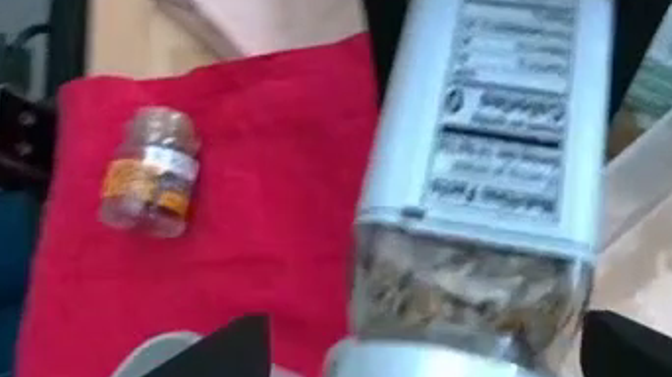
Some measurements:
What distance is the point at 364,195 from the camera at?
Approximately 112 mm.
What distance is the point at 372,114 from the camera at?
Approximately 309 mm.
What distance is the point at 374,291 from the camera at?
Approximately 102 mm.
